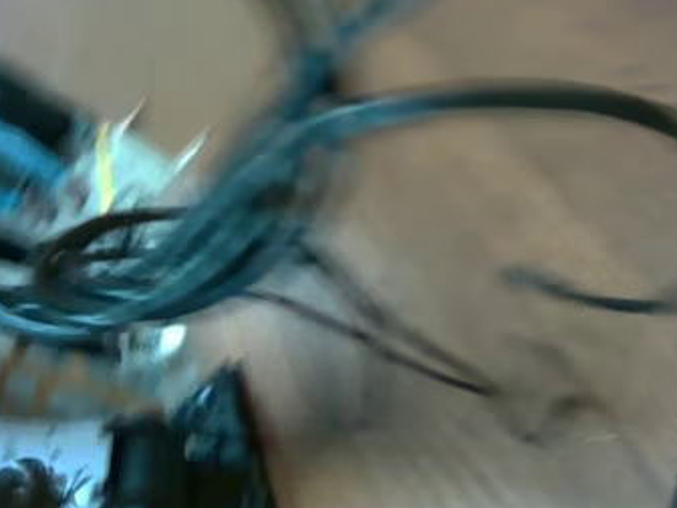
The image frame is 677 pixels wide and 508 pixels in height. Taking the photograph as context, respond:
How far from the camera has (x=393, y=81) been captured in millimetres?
744

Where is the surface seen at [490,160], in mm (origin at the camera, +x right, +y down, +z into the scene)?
(141, -87, 598)

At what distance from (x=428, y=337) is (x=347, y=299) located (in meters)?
0.113

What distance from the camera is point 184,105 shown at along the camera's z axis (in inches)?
37.98

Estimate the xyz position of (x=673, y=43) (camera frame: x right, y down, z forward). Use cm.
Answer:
(27.5, -17.2, 51.8)

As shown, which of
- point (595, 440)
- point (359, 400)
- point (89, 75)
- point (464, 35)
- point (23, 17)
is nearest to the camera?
point (595, 440)

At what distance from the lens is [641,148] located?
49.9 centimetres

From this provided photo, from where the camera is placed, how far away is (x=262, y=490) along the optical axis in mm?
595

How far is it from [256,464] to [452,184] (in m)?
0.321

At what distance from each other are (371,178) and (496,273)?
0.687 ft

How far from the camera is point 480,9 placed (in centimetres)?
69.5

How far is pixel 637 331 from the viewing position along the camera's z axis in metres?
0.444

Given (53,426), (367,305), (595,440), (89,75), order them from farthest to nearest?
(89,75) → (367,305) → (53,426) → (595,440)

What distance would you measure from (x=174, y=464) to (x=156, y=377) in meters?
1.914

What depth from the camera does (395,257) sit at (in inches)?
24.83

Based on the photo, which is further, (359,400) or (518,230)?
(359,400)

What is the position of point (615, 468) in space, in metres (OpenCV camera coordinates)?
(0.182, 0.141, 0.417)

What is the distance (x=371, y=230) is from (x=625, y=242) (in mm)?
263

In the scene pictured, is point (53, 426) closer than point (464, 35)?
Yes

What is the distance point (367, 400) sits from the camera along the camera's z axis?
0.582m

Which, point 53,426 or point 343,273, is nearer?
point 53,426

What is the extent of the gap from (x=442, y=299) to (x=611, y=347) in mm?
159

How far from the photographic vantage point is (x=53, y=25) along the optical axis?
2.763ft
